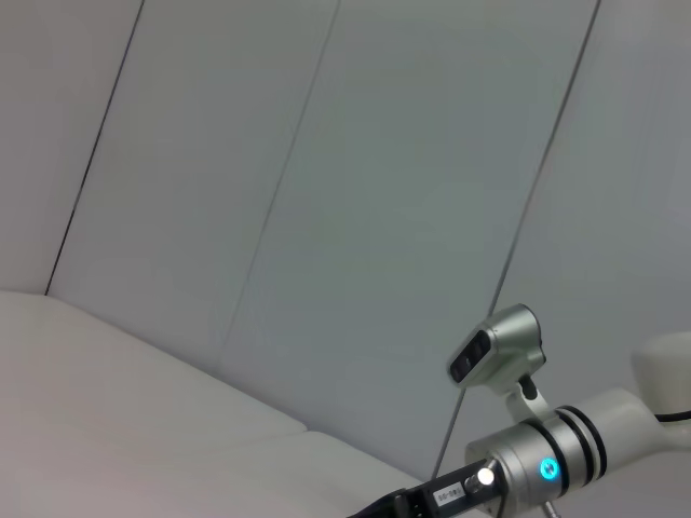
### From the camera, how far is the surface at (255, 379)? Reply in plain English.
I'd say 103 centimetres.

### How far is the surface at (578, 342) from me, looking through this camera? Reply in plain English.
84 centimetres, roughly.

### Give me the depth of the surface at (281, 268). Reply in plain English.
I'd say 104 centimetres.

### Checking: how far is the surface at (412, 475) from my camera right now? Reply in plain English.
That's 90 centimetres.

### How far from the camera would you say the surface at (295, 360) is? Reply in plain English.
Roughly 100 centimetres.

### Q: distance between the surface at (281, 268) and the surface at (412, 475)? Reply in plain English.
37 centimetres

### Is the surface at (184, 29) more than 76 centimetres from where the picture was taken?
Yes

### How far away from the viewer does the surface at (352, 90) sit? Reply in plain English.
I'd say 102 centimetres.

